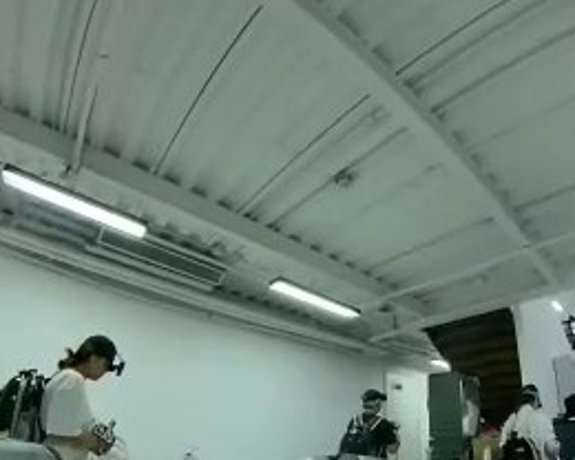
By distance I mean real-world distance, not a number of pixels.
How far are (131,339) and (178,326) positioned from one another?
54.5 centimetres

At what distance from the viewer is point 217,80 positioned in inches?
71.34

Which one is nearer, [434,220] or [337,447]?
[434,220]

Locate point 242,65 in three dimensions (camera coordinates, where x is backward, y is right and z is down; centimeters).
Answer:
(-172.1, -24.6, -85.8)

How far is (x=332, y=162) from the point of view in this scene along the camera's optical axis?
2212 mm

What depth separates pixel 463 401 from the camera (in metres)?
3.175

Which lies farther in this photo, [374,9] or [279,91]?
[279,91]

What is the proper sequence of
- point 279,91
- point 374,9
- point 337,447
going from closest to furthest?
point 374,9, point 279,91, point 337,447

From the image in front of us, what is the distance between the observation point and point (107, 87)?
188.3cm

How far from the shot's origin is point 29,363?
268.0 centimetres

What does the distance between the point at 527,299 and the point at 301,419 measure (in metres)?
3.194

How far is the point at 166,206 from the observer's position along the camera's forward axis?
251.2cm

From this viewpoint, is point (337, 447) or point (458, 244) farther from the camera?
point (337, 447)

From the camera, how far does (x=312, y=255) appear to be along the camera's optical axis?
3107 millimetres

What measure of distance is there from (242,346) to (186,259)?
1.490m

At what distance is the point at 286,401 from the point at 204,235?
2.427m

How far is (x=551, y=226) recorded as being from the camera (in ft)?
7.663

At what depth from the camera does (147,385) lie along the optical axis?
3211 millimetres

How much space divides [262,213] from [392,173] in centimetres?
110.5

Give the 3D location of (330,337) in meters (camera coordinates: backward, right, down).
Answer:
(-4.378, 0.574, 1.463)

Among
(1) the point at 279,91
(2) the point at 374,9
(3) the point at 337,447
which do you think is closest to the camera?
(2) the point at 374,9

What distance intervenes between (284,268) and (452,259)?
1.739m

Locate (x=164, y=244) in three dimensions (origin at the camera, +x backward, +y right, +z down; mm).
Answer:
(-3006, -1109, 110)
